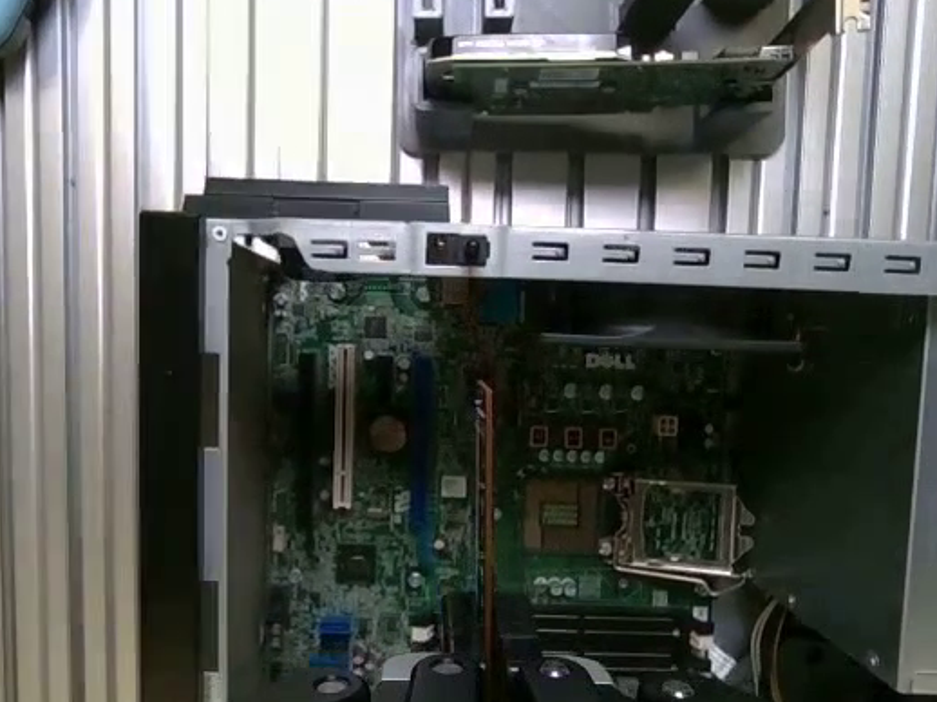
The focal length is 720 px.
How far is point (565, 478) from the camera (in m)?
0.386
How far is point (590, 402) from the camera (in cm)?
38.2
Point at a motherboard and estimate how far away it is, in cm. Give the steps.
Location: (608, 523)
Edge pixels: (275, 474), (731, 484)
Size in pixels = √((731 − 275)² + (484 − 474)²) = 456 px
True size ≈ 23.9 cm
Distance = focal length × true size ÷ size in pixels = 720 × 23.9 ÷ 456 = 37.7 cm
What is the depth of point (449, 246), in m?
0.223
